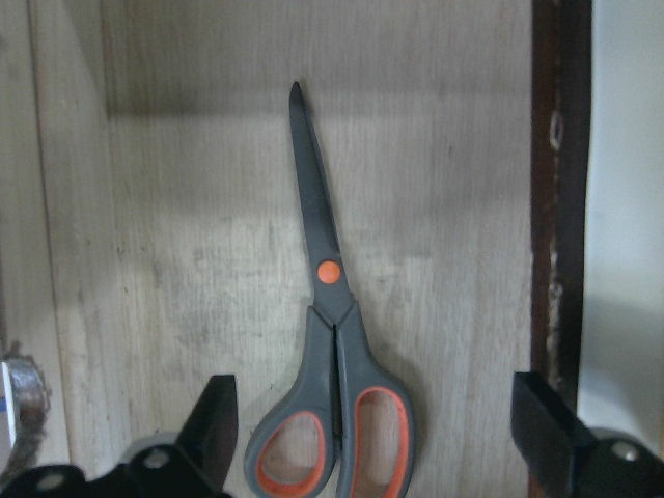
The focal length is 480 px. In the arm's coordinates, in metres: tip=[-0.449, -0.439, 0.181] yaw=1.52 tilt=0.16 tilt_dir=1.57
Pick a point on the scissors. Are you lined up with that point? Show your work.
Scissors: at (339, 372)
Where the gripper would land: (348, 377)
Offset right in the picture ≈ -0.003 m
Offset up in the picture ≈ 0.002 m
Picture right, in the arm's axes = (cos(yaw), sin(yaw)) = (cos(1.52), sin(1.52)) = (0.051, 0.999)
Picture up, in the arm's axes = (-sin(yaw), cos(yaw)) = (-0.999, 0.051)
Move = offset right × picture right + offset up × picture up = -0.003 × (0.051, 0.999) + 0.002 × (-0.999, 0.051) = (-0.002, -0.003) m
Target = tip + move = (-0.449, -0.439) + (-0.002, -0.003) = (-0.451, -0.442) m
Distance to move = √((-0.002)² + (-0.003)²) = 0.004 m
Lined up (within 0.02 m)? 0.004 < 0.02, so yes
